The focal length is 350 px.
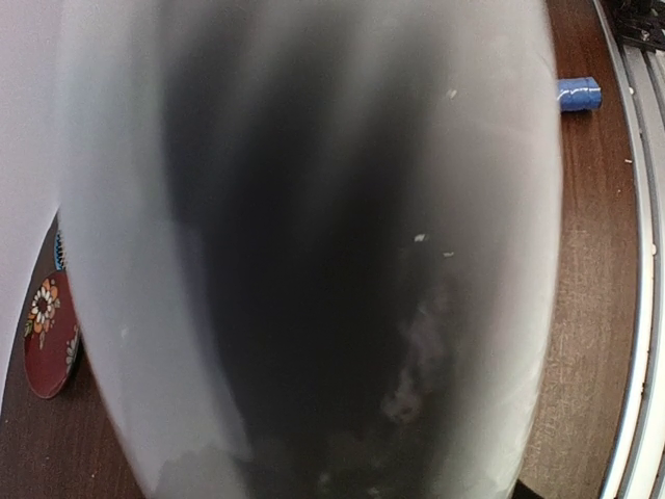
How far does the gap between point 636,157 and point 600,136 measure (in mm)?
36

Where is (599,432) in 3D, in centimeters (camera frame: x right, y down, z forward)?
(16.2, 10.9, 16.0)

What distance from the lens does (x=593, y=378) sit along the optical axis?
17.3cm

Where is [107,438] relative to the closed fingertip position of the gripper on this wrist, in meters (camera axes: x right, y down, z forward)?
(-0.232, 0.123, 0.168)

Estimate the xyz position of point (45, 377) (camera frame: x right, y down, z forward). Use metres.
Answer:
(-0.358, 0.142, 0.301)

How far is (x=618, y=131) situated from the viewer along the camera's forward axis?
216 mm

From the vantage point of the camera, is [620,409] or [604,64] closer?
[620,409]

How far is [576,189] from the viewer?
0.705 feet

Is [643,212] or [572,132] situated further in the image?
[572,132]

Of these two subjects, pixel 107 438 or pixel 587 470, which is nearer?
pixel 587 470

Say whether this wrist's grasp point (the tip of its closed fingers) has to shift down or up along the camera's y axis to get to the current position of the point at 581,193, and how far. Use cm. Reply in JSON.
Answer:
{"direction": "up", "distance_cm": 10.2}

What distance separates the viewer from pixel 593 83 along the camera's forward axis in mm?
204

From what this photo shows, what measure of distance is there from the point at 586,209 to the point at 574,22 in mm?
247

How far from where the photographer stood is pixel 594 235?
0.20m

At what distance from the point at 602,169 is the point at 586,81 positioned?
0.243 feet

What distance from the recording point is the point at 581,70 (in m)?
0.24

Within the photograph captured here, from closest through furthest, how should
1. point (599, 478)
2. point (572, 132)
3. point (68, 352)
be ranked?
1. point (599, 478)
2. point (572, 132)
3. point (68, 352)

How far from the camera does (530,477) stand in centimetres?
16.5

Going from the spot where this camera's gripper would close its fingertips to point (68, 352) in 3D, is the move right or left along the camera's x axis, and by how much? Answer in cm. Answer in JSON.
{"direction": "left", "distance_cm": 30.9}

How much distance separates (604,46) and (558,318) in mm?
297

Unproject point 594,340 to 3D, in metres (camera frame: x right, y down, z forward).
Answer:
(0.163, 0.052, 0.180)

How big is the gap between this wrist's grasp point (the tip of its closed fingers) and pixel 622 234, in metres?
0.23

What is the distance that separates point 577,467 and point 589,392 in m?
0.05

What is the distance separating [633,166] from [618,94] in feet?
0.27

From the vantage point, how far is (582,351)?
0.594 feet

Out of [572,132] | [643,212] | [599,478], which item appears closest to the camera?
[599,478]

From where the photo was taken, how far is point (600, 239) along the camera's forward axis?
0.652 ft
